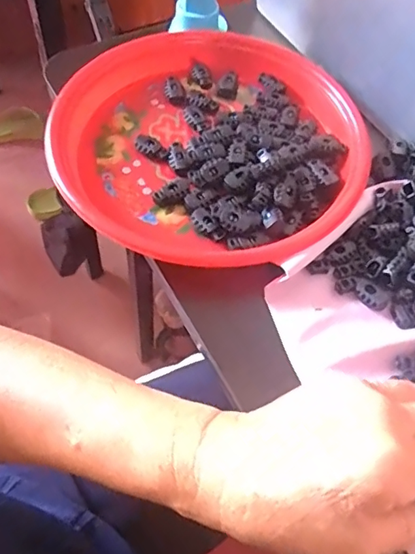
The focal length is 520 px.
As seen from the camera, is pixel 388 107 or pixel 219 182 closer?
pixel 219 182

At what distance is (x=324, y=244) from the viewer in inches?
13.81

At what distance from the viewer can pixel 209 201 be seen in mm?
378

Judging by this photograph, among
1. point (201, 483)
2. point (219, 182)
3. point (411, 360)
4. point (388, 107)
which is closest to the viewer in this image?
point (201, 483)

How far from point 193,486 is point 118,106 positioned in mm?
313

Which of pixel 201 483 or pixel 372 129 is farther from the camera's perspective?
pixel 372 129

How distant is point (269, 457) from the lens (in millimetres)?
239

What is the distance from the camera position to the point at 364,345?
1.084 feet

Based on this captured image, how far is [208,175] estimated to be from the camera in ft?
1.234

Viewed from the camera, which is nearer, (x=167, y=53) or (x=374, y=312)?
(x=374, y=312)

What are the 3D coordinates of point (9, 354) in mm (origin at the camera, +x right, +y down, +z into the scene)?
(-107, 42, 279)

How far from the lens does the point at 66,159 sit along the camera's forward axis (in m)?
0.385

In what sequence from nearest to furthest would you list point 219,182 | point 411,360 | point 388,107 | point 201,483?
point 201,483
point 411,360
point 219,182
point 388,107

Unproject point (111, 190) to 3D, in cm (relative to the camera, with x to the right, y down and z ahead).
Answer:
(-7.2, -6.5, 38.5)

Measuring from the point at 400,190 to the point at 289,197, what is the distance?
0.080 meters

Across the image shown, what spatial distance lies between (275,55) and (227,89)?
0.051 m

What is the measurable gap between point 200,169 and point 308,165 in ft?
0.267

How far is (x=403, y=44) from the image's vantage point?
36.8 centimetres

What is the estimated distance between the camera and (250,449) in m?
0.243

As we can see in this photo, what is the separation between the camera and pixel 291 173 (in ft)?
1.231

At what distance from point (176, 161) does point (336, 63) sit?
0.182m

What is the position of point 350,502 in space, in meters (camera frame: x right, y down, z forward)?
(0.058, 0.091, 0.213)

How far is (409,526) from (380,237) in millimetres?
185
